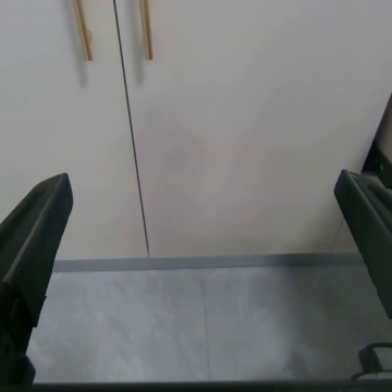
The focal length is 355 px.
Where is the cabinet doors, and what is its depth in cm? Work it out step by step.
Location: (268, 120)
Opposite edges: (136, 128), (376, 128)
Span in pixels = 376 - 136 = 240 px
Real span ≈ 38.3 cm
Distance = focal length · real span / span in pixels = 355 · 38.3 / 240 = 56.7 cm
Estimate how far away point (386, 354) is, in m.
0.720
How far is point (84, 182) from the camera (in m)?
0.621
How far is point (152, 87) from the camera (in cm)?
50.7
